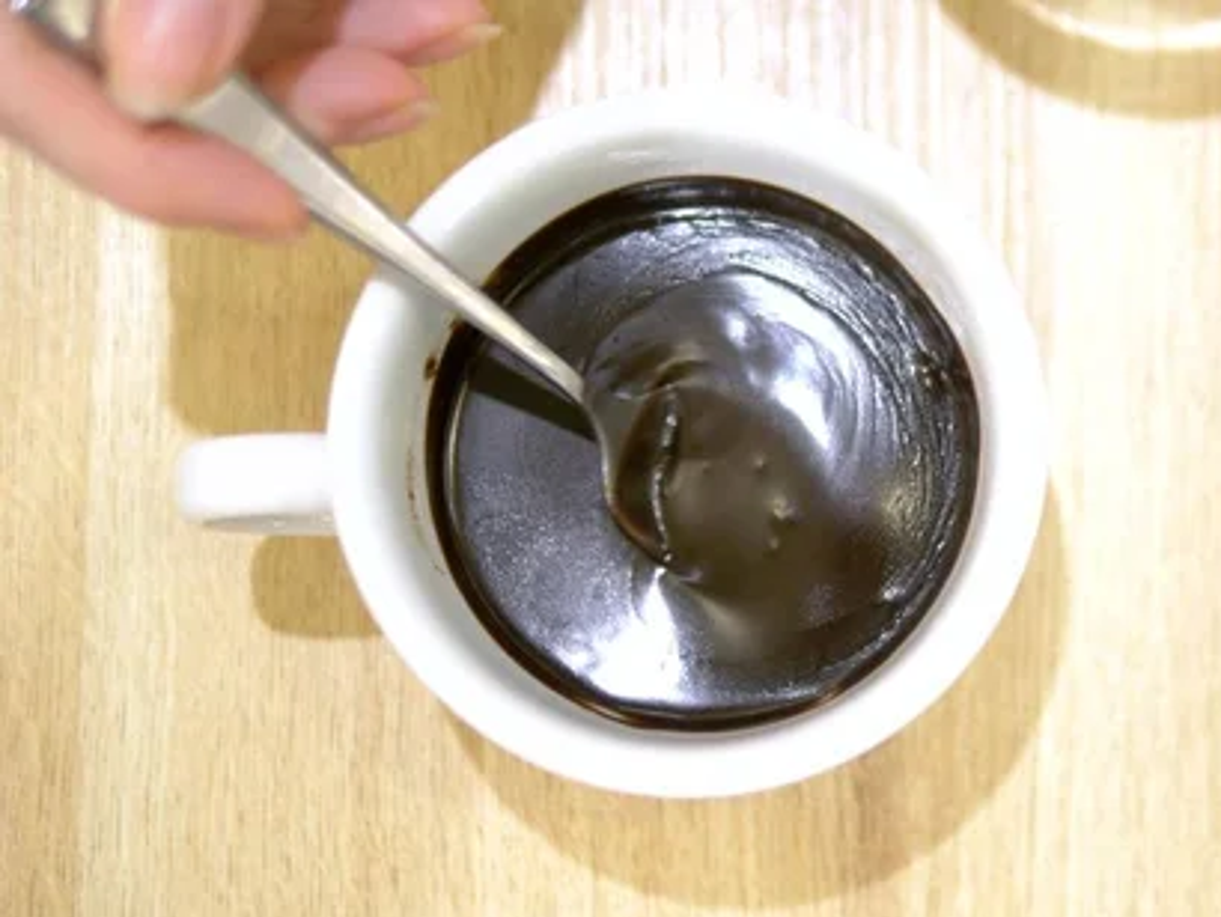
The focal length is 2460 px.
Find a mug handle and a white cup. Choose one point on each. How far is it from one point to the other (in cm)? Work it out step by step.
Mug handle: at (257, 483), depth ~ 34.3 cm
White cup: at (394, 433), depth ~ 35.0 cm
Gap in the image plane ~ 1.9 cm
Depth gap = 35.0 - 34.3 = 0.7 cm
Total distance = sqrt(gap in the image plane**2 + depth gap**2) = sqrt(1.9**2 + 0.7**2) = 2.0 cm
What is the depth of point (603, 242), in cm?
37.3
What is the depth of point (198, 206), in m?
0.346
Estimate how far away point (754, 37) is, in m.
0.397
